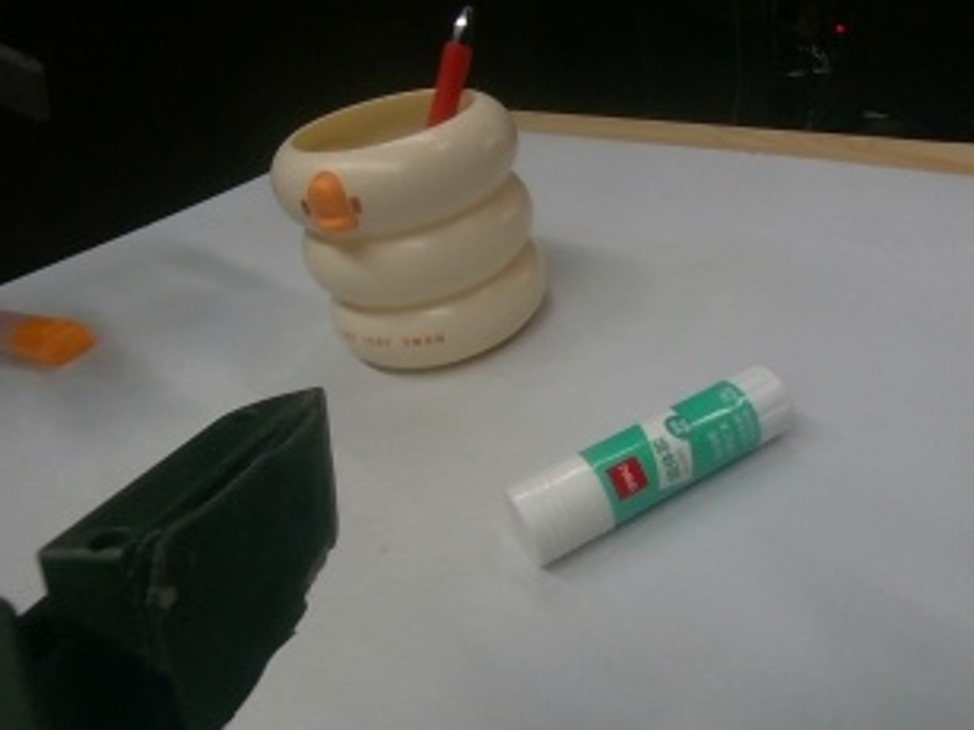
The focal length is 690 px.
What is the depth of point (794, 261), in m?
0.33
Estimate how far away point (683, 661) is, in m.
0.18
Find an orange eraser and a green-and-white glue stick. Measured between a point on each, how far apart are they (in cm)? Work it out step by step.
Orange eraser: at (23, 338), depth ~ 37.8 cm
Green-and-white glue stick: at (648, 464), depth ~ 20.9 cm
Difference across the image ~ 33.4 cm
Depth difference = 37.8 - 20.9 = 16.9 cm
Distance = sqrt(difference across the image**2 + depth difference**2) = sqrt(33.4**2 + 16.9**2) = 37.4 cm
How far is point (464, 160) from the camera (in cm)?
26.1
